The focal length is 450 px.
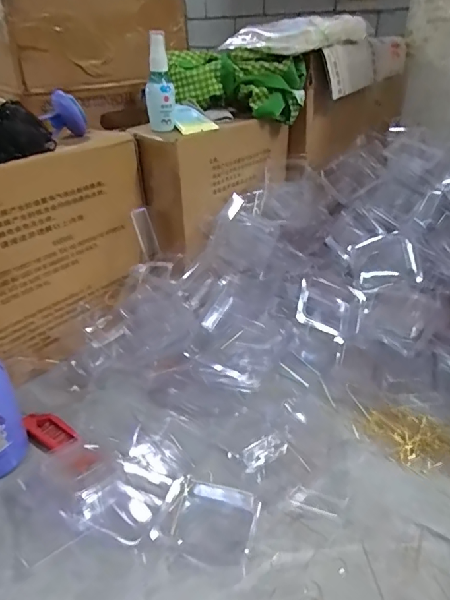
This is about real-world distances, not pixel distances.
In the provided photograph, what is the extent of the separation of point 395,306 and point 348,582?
1.275 ft

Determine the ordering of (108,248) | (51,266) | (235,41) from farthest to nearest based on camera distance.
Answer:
(235,41)
(108,248)
(51,266)

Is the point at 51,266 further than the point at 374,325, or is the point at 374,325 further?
the point at 374,325

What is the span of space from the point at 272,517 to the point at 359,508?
8.3 centimetres

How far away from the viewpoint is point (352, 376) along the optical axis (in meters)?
0.577

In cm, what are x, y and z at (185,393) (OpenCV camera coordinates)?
(-4.8, 11.4, 54.3)

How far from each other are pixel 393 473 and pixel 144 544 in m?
0.257

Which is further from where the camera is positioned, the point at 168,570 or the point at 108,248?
the point at 108,248

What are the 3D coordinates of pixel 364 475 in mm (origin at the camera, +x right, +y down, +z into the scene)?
(144, 180, 462)

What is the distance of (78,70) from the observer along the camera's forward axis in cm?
76.3

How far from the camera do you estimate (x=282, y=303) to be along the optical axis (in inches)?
23.35

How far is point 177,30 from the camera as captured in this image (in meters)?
0.834

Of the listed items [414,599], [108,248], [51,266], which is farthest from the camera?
[108,248]

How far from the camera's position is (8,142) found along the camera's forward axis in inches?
19.52

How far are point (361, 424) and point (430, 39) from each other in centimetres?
82.4

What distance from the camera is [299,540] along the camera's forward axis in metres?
0.402

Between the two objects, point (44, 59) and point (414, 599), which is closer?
point (414, 599)

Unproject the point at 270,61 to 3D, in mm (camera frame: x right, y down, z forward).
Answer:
(71, -374, 704)

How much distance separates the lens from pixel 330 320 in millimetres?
628

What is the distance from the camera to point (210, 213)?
27.06 inches

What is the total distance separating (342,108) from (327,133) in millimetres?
58

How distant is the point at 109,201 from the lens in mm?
617

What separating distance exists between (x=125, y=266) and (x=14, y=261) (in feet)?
0.567
